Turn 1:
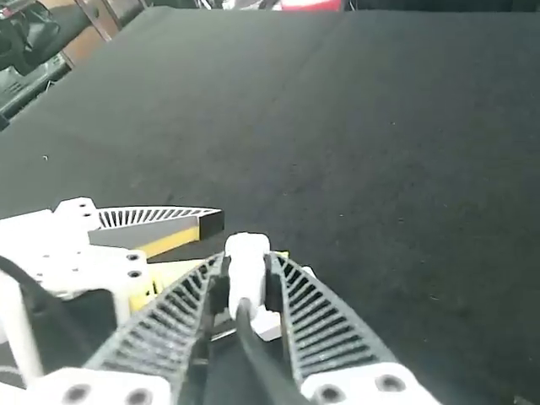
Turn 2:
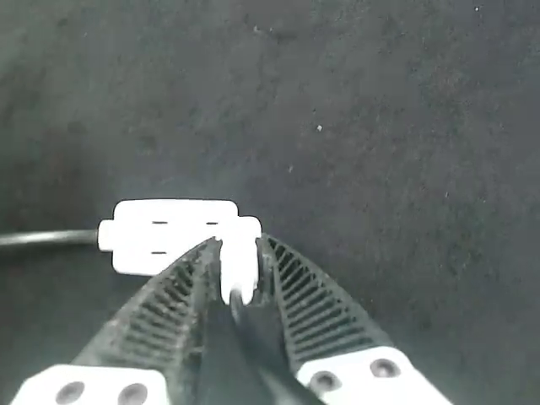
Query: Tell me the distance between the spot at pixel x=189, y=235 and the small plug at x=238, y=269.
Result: 0.028 metres.
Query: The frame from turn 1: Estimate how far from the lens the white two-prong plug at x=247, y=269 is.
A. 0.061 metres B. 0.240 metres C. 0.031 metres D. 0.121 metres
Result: D. 0.121 metres
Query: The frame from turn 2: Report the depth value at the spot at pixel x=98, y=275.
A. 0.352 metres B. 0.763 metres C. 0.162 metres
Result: C. 0.162 metres
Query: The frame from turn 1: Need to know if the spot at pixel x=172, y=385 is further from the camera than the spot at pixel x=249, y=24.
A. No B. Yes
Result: A. No
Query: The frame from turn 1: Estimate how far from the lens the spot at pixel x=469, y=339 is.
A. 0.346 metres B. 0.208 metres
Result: B. 0.208 metres
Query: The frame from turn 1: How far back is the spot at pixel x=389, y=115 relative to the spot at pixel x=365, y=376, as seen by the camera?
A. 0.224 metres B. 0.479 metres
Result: A. 0.224 metres
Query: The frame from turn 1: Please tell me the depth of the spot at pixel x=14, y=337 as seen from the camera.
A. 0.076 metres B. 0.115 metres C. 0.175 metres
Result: B. 0.115 metres
